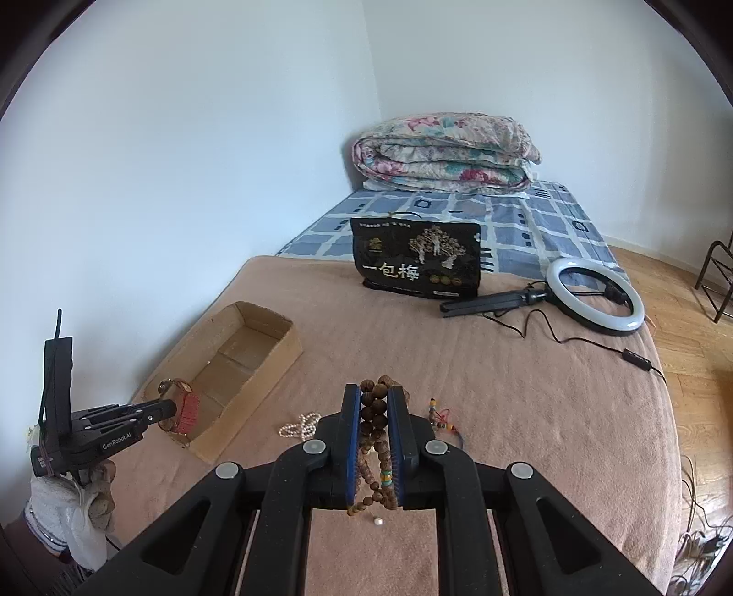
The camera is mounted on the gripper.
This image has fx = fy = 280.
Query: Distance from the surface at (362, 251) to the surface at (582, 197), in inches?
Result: 56.6
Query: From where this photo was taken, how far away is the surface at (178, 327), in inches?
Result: 21.3
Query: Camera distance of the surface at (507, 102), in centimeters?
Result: 97.8
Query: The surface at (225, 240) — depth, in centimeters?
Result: 63.1
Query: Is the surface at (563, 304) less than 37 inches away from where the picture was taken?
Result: Yes.
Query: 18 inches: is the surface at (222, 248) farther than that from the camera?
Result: Yes.
